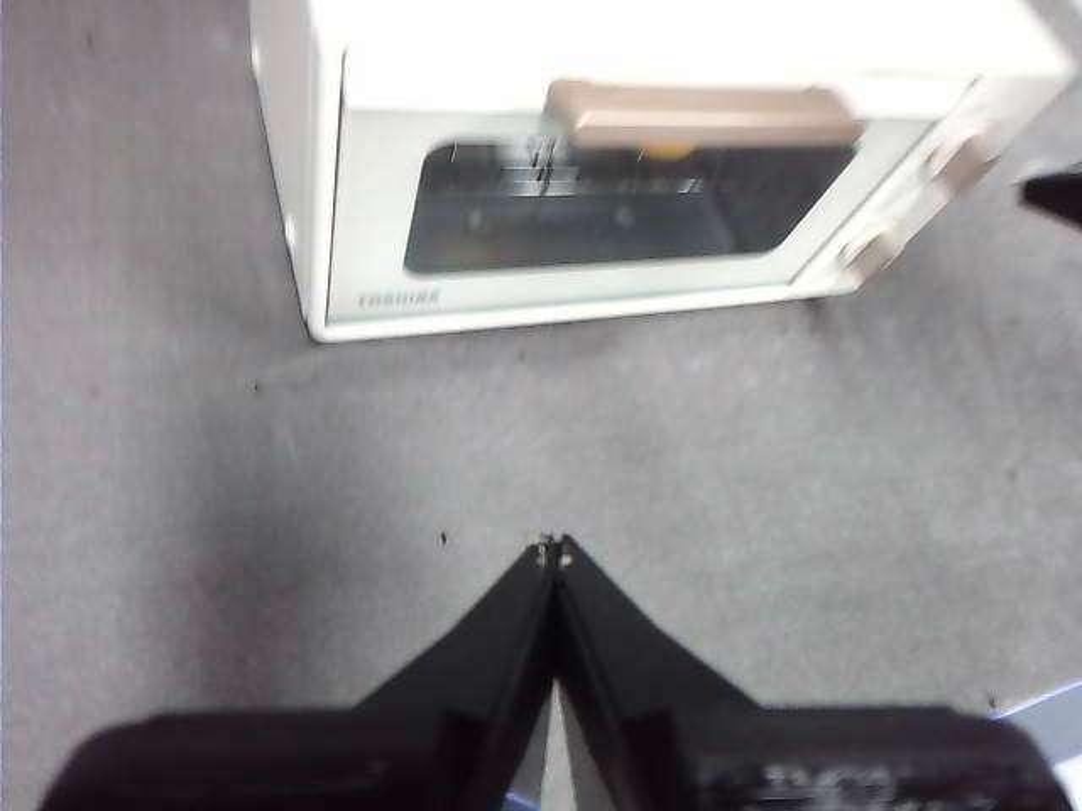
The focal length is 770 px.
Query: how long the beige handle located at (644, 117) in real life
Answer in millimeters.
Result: It measures roughly 131 mm.
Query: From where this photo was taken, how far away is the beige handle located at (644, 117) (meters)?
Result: Maybe 0.281 m.
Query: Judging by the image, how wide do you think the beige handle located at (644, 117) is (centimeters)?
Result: Close to 2.3 cm.
